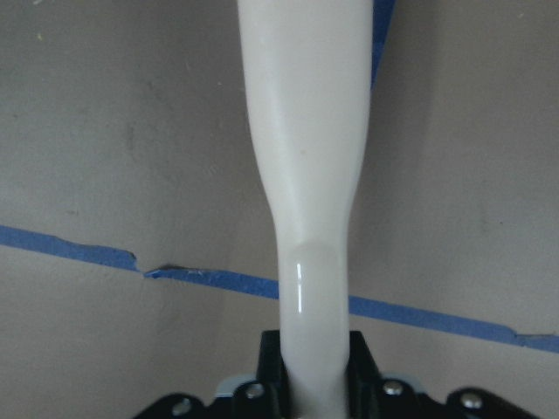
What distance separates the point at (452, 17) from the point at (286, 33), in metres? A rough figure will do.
0.08 m
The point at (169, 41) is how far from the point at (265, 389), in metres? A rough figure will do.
0.14 m
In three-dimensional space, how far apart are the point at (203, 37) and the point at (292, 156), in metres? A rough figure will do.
0.07 m
